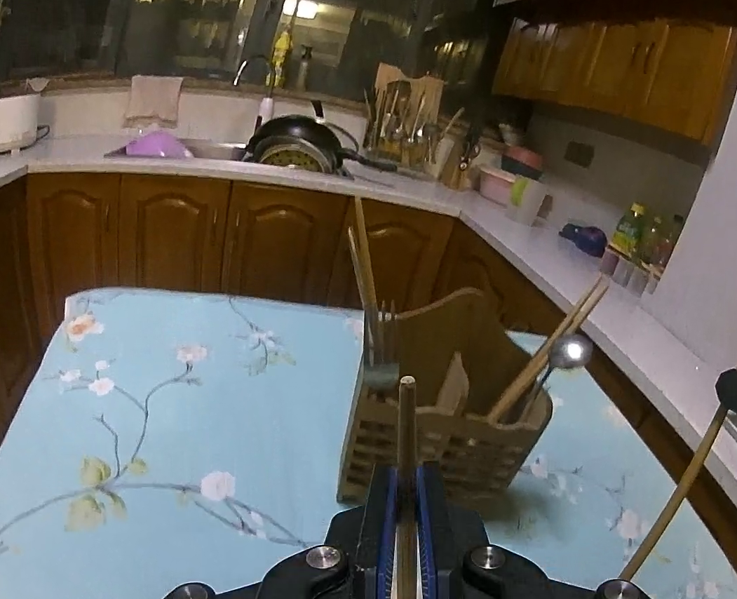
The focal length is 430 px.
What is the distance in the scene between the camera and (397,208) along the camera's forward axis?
4.356 feet

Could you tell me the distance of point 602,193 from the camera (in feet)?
4.708

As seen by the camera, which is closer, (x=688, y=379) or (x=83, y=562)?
(x=83, y=562)

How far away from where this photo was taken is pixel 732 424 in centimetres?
48.7

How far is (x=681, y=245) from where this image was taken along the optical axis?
0.849 metres

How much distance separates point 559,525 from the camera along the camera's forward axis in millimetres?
350

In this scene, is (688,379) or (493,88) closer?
(688,379)

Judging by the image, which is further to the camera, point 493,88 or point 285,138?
point 493,88

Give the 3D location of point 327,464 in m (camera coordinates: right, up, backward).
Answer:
(-0.039, -0.147, -0.370)

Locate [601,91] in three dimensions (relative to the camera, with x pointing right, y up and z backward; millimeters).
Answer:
(694, 679, -1096)

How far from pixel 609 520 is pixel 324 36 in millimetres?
1922

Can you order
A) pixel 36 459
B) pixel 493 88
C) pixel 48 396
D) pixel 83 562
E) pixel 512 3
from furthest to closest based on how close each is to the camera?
pixel 493 88 → pixel 512 3 → pixel 48 396 → pixel 36 459 → pixel 83 562

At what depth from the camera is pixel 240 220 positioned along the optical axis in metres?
1.247

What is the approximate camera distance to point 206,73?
62.34 inches

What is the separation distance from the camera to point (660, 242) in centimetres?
110.6

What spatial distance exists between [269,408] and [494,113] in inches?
75.70

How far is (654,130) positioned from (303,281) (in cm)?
122.1

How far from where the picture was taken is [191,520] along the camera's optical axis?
0.282 metres

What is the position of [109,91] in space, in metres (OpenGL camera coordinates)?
(-1.068, 0.897, -1.403)

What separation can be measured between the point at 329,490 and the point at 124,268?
1186 millimetres

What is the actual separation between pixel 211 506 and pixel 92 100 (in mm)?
1816

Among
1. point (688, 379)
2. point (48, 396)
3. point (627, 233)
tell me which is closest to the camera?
point (48, 396)

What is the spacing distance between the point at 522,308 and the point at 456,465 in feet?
2.394
